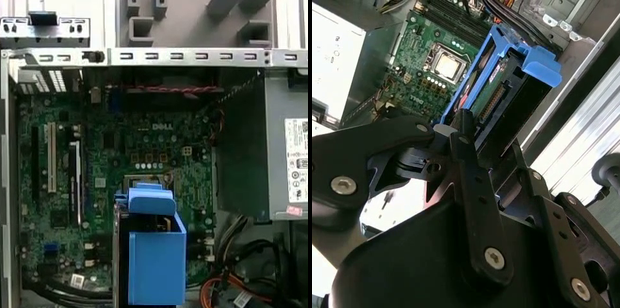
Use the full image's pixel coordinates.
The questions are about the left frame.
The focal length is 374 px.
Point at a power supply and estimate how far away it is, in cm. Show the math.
Position in the image: (291, 161)
Edge pixels: (285, 73), (285, 219)
Size in pixels = 219 - 73 = 146 px
True size: about 13.5 cm
Depth = focal length * true size / size in pixels = 374 * 13.5 / 146 = 34.6 cm
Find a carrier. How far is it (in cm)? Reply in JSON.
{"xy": [155, 254], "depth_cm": 12.5}
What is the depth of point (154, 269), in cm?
12.5
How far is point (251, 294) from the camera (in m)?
0.432
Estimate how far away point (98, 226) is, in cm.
46.5
